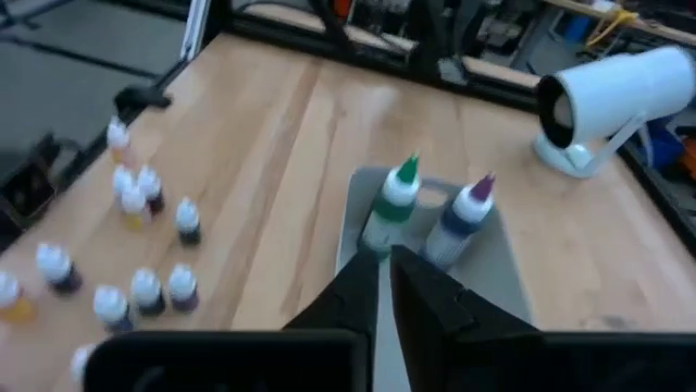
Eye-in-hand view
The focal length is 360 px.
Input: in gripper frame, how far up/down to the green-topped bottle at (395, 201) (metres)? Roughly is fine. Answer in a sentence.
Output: For the arm to point straight at the green-topped bottle at (395, 201), its up/down shift in the gripper's own frame is 0.05 metres down.
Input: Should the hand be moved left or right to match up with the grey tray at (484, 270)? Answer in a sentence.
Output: Horizontally, the grey tray at (484, 270) is offset from the gripper to the right.
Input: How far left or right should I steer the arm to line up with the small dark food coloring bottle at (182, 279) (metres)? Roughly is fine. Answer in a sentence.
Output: The arm's lateral step to align the jaws with the small dark food coloring bottle at (182, 279) is 0.13 metres left.
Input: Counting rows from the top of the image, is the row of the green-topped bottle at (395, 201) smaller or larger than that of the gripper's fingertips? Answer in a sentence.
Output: The row number is smaller for the green-topped bottle at (395, 201).
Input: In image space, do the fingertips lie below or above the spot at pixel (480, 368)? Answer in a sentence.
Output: The fingertips appear above the spot at pixel (480, 368) in the frame.
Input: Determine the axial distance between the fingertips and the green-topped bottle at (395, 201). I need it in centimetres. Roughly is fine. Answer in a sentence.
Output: The axial distance from the jaws to the green-topped bottle at (395, 201) is 17 centimetres.
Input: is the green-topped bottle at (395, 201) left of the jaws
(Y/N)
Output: N
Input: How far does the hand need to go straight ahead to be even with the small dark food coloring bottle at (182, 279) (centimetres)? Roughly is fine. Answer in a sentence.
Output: Projected onto the approach axis, the distance from the fingertips to the small dark food coloring bottle at (182, 279) comes to 12 centimetres.
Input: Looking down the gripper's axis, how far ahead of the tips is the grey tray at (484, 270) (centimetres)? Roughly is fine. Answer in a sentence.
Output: Measured along the approach axis, the fingertips are short of the grey tray at (484, 270) by 17 centimetres.
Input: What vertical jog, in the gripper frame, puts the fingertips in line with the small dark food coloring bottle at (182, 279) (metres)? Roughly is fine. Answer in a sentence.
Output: The up/down move of the end effector in its own frame that lines it up with the small dark food coloring bottle at (182, 279) is 0.08 metres down.
